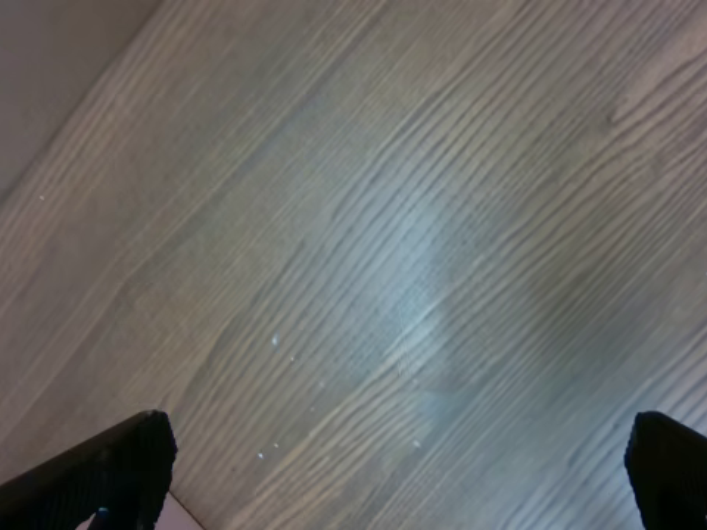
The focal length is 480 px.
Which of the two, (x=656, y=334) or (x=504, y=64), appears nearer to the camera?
(x=656, y=334)

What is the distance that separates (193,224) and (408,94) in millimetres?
225

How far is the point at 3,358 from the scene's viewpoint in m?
0.499

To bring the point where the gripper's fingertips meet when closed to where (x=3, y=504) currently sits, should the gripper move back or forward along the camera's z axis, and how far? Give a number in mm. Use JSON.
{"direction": "back", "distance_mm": 31}

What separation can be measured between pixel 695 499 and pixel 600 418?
1.113ft

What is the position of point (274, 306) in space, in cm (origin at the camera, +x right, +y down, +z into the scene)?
(-6.9, 3.7, 43.1)

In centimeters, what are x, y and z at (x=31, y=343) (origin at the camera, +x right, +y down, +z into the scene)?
(-31.3, 7.7, 49.1)

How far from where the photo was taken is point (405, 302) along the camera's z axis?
40.3cm

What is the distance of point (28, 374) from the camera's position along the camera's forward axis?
1.615ft

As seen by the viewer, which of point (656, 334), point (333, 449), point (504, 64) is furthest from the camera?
point (333, 449)

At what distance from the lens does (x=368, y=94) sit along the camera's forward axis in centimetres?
41.0

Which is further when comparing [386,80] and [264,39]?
[264,39]

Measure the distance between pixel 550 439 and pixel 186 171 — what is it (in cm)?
39.4

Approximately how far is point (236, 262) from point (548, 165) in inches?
11.09

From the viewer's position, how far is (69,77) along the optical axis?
1.459 ft

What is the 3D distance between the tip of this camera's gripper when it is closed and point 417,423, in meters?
0.326

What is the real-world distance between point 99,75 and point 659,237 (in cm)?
51.7

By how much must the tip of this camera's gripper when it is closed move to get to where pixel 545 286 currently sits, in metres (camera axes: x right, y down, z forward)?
(0.148, -0.017, 0.281)

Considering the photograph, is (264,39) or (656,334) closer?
(656,334)

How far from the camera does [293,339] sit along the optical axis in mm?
427

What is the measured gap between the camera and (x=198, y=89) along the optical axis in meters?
0.449

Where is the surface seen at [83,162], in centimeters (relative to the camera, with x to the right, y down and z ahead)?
(-25.8, -9.8, 47.7)

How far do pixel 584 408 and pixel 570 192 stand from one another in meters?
0.175

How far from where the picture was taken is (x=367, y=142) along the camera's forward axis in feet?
1.348

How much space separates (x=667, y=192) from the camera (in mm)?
353

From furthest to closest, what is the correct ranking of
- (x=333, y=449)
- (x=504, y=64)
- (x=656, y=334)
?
(x=333, y=449) → (x=504, y=64) → (x=656, y=334)

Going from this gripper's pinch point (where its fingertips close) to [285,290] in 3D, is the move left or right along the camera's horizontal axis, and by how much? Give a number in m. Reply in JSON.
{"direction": "left", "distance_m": 0.067}
